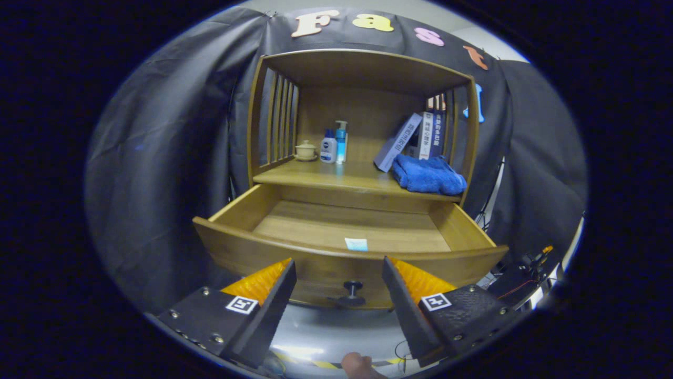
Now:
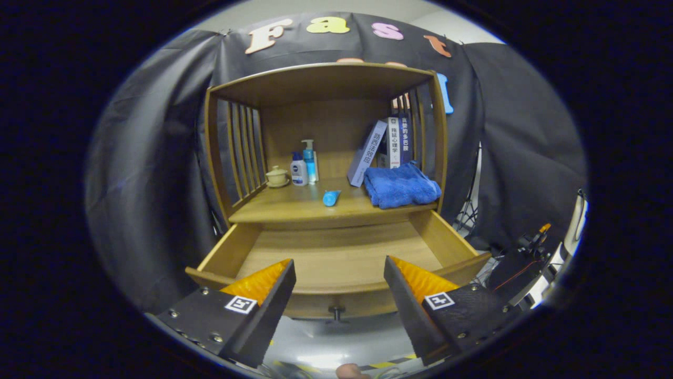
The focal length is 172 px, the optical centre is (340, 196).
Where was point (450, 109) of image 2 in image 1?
[480, 118]
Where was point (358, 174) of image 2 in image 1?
[387, 159]
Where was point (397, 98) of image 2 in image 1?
[434, 97]
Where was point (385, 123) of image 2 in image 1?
[420, 116]
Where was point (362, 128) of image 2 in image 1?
[396, 119]
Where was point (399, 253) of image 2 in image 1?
[416, 241]
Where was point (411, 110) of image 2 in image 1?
[446, 109]
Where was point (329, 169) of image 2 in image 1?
[358, 153]
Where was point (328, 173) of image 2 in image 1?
[356, 157]
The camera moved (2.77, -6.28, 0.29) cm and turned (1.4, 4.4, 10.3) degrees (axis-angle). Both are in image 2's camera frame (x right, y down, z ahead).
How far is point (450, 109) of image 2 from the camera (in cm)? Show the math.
Match in image 1: (480, 118)
Lens distortion: too large to triangulate
Depth by eye ~ 67.2 cm
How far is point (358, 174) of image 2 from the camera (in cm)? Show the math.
Match in image 1: (387, 159)
Lens distortion: too large to triangulate
Depth by eye ~ 53.9 cm
